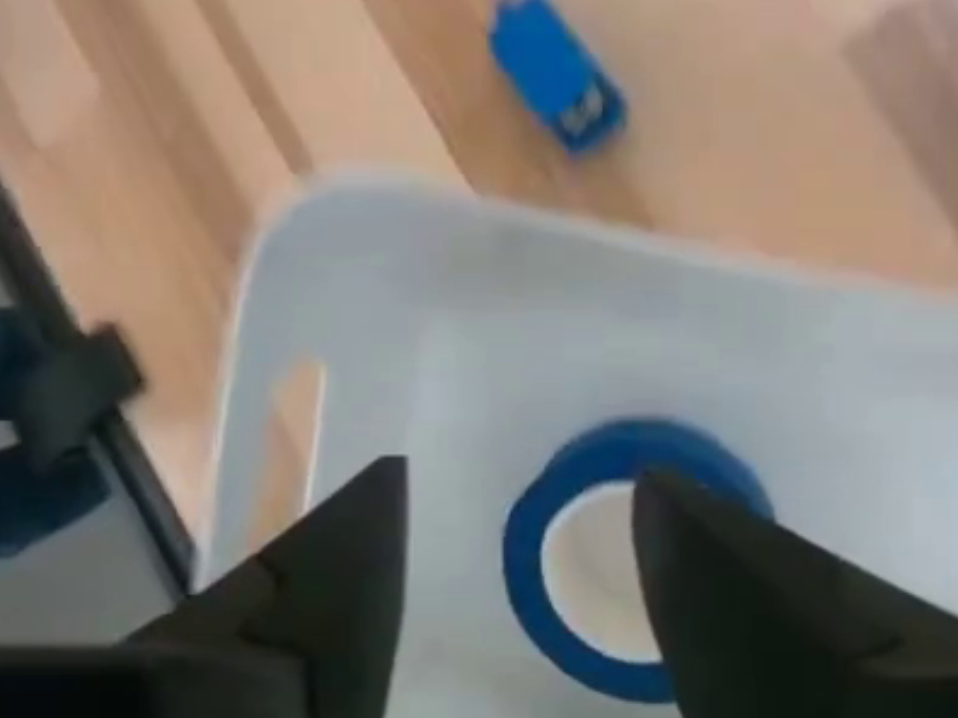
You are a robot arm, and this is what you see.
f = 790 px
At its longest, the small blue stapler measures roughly 41mm.
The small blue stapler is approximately 19mm in width.
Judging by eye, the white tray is 178mm from the camera.
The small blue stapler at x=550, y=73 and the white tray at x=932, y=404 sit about 115mm from each other.
